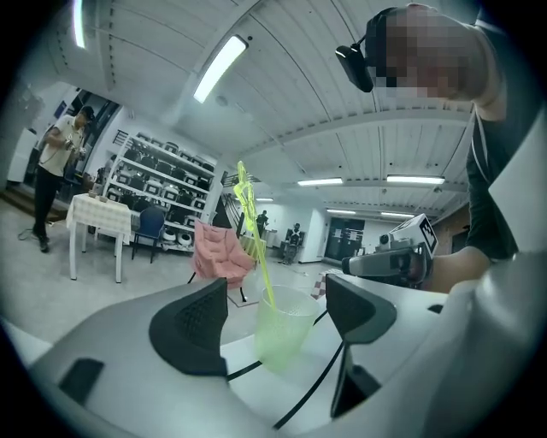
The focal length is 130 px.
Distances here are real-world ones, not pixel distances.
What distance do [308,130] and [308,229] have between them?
349.7 centimetres

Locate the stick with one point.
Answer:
(254, 236)

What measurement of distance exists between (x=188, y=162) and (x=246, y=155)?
4.831 ft

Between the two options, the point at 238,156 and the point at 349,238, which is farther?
the point at 349,238

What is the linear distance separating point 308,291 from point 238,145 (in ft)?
12.468

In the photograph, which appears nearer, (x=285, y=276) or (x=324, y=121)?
(x=324, y=121)

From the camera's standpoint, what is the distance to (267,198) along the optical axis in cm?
553.9

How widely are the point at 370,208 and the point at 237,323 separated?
17.613 ft

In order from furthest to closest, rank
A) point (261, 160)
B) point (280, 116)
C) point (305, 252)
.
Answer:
point (305, 252) > point (261, 160) > point (280, 116)

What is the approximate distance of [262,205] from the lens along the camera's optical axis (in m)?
5.958

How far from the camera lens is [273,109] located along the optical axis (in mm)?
1788

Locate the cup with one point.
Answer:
(281, 329)

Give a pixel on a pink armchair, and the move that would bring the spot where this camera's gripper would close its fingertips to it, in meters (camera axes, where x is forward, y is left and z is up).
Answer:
(217, 249), offset (1.434, 0.746, -0.367)

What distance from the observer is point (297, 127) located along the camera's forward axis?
6.817ft

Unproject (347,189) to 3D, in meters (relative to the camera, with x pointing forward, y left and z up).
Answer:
(3.849, -2.346, 0.882)

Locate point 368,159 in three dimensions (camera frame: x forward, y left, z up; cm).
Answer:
(225.1, -197.2, 120.5)

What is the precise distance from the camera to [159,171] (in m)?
1.839

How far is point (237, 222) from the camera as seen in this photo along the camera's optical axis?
6316 millimetres

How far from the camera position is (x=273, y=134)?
2403 millimetres

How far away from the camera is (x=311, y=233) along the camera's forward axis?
4.922 m
